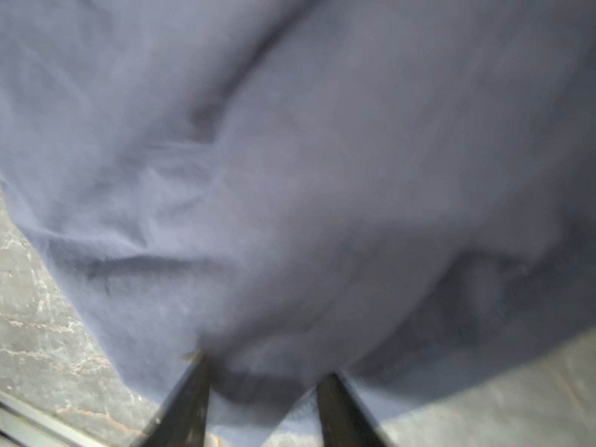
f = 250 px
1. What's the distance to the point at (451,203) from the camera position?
0.096 m.
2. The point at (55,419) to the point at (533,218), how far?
0.320 m.
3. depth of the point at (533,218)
0.094 m.
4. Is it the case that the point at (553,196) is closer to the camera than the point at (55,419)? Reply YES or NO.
YES.
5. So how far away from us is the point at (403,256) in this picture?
0.100 m.
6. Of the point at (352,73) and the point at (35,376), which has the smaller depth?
The point at (352,73).
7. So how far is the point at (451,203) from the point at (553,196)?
0.029 m.
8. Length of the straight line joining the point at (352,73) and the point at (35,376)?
0.294 m.
